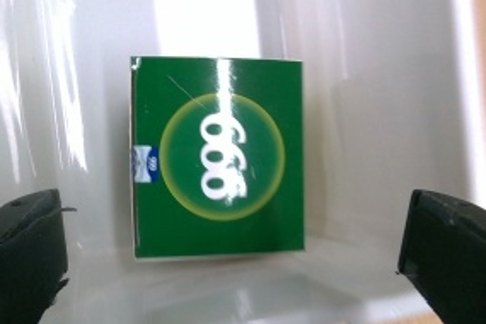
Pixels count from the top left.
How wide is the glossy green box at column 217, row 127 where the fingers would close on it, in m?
0.074 m
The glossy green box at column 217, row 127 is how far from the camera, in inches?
6.2 in
